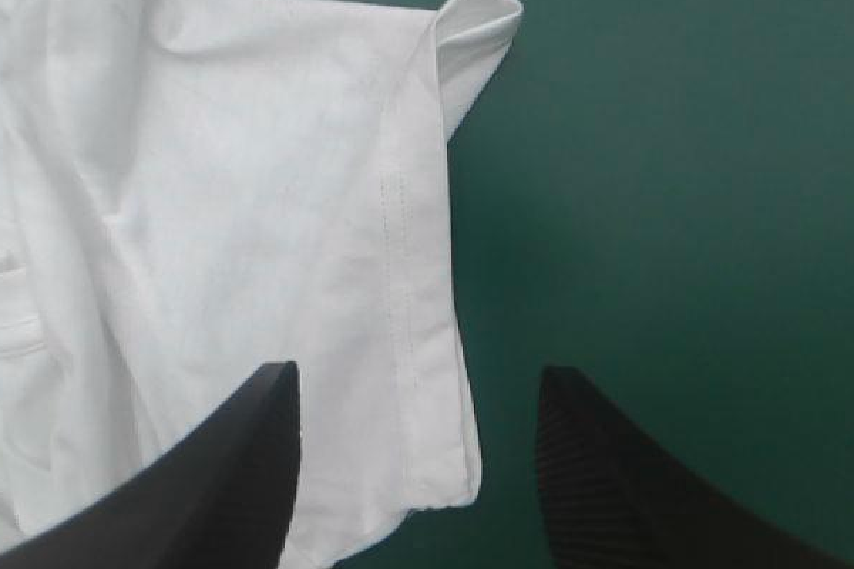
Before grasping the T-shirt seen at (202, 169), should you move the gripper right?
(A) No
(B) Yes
A
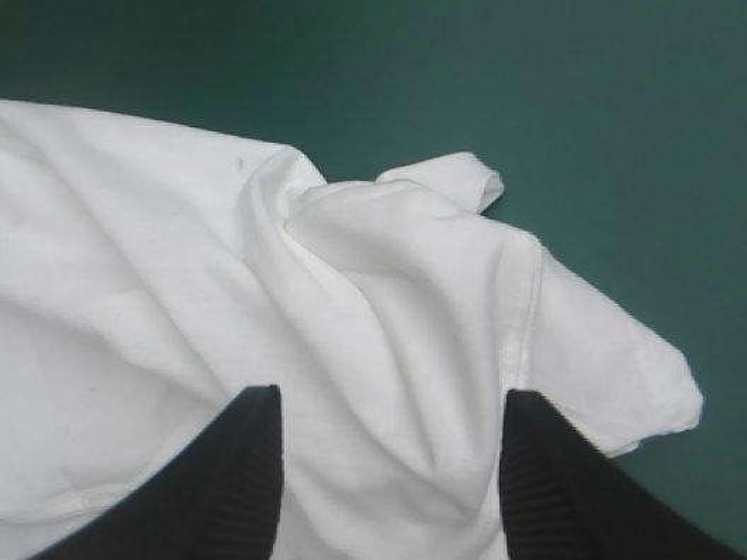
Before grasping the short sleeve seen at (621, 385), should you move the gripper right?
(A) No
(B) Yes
B
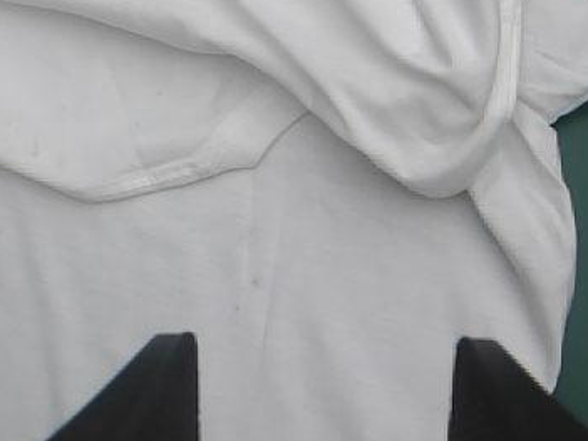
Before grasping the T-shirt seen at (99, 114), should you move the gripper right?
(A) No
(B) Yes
A
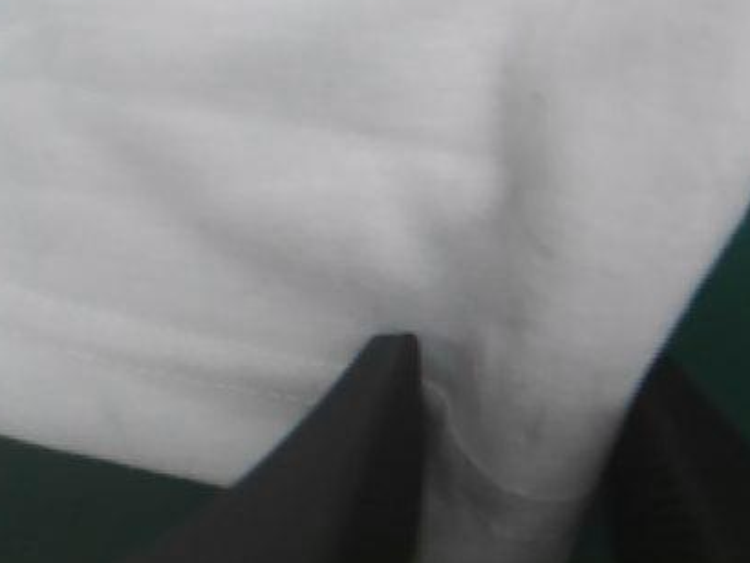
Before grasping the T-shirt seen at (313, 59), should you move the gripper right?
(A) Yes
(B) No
B
